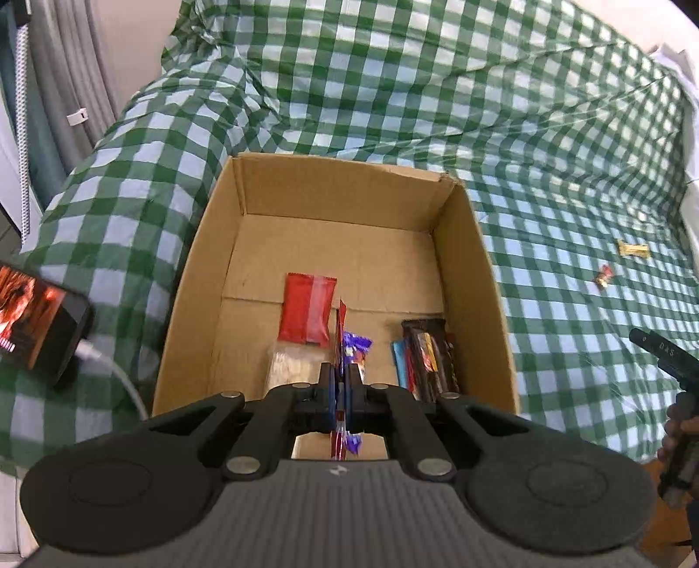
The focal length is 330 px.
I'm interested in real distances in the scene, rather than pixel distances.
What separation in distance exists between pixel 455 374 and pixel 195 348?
25.3 cm

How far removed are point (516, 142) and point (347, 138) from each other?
35.1cm

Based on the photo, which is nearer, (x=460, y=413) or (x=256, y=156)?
(x=460, y=413)

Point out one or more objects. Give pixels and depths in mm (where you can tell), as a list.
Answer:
- open cardboard box [473, 271]: 321 mm
- purple candy [358, 347]: 323 mm
- pale packet [290, 372]: 293 mm
- red packet [308, 313]: 344 mm
- phone [39, 318]

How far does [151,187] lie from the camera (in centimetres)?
27.5

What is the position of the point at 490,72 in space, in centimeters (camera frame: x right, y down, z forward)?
(28.0, -40.9, 45.7)

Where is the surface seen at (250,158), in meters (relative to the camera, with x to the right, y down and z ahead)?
(-0.104, -0.153, 0.342)

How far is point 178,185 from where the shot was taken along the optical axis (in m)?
0.300

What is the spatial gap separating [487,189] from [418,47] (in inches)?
11.67

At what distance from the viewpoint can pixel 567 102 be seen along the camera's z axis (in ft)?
1.530

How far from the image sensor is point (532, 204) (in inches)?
21.54

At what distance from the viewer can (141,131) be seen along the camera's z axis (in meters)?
0.294

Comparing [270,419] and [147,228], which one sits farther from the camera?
[147,228]

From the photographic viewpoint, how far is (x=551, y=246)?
496mm

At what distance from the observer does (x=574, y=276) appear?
0.468m

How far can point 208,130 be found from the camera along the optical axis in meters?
0.361

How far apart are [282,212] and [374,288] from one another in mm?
158

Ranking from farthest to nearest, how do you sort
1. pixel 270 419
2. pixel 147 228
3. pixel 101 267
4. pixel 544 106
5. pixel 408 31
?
1. pixel 544 106
2. pixel 408 31
3. pixel 147 228
4. pixel 101 267
5. pixel 270 419
